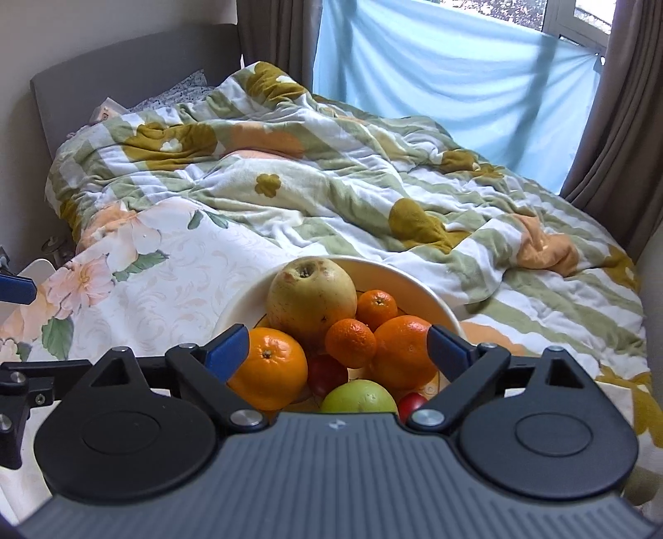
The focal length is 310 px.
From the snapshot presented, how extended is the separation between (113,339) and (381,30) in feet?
4.854

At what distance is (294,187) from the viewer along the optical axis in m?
0.694

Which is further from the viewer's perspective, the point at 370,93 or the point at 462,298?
the point at 370,93

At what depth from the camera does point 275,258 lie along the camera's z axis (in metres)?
0.328

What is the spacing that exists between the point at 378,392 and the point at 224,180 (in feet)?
2.161

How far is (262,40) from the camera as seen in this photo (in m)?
1.208

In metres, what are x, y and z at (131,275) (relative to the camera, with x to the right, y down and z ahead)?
(-0.220, 0.022, 0.281)

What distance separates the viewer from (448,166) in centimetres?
91.7

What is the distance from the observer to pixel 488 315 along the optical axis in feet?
1.670

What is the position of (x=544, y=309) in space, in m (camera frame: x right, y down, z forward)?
(0.446, 0.116, 0.543)

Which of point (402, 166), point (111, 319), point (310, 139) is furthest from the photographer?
point (402, 166)

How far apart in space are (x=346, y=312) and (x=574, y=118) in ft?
4.379

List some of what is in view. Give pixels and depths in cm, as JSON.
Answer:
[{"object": "grey headboard", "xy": [123, 78], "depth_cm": 87.1}, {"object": "green apple", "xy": [358, 398], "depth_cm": 16.9}, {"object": "small mandarin", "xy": [350, 343], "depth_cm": 19.7}, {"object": "cream bowl", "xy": [414, 282], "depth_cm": 26.5}, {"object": "big yellow-green apple", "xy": [310, 296], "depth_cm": 21.2}]

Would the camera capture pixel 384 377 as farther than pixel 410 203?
No

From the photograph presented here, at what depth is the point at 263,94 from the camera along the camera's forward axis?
36.56 inches

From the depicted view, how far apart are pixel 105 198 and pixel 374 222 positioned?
724 millimetres

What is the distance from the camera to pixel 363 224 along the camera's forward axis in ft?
2.175

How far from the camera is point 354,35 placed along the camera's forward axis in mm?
1194
